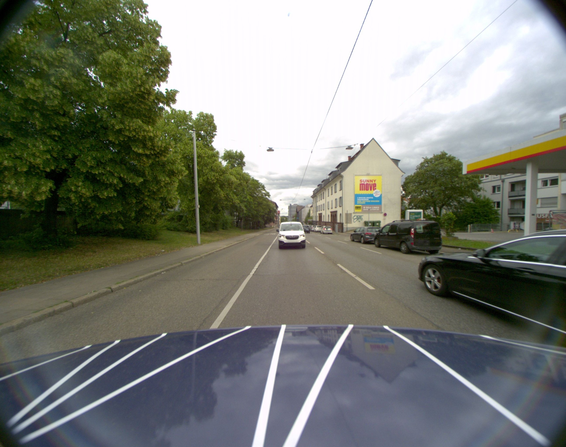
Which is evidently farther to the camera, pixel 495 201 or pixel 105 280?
pixel 495 201

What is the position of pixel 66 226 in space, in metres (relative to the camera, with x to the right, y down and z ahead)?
(-12.30, 0.01, 11.23)

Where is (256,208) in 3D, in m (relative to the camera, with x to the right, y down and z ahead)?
(-5.59, -3.41, 39.98)

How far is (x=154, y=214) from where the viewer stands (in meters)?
10.7

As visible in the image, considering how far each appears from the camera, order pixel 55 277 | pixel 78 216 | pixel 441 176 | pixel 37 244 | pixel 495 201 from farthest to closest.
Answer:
pixel 495 201
pixel 441 176
pixel 78 216
pixel 37 244
pixel 55 277

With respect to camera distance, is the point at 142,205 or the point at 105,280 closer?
the point at 105,280

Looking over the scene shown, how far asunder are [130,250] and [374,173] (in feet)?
119

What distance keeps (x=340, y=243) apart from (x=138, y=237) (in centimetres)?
1416

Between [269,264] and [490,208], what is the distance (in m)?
39.3

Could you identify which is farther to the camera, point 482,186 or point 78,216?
point 482,186

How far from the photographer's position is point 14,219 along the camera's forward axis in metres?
9.08

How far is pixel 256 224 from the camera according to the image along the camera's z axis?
185 feet

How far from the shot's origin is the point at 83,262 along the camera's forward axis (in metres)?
7.34

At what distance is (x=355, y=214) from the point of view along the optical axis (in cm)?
3569

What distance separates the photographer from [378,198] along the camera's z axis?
35.4 meters

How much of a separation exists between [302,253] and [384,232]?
6464mm

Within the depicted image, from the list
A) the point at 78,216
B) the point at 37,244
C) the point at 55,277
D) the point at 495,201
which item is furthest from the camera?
the point at 495,201

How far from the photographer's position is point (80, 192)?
20.2 ft

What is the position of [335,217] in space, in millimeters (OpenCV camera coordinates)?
(10856, -1756, 42036)

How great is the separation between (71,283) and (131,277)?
4.29 feet

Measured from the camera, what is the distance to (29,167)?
5049mm

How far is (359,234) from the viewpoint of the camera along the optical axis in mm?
17064

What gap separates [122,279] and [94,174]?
3505mm
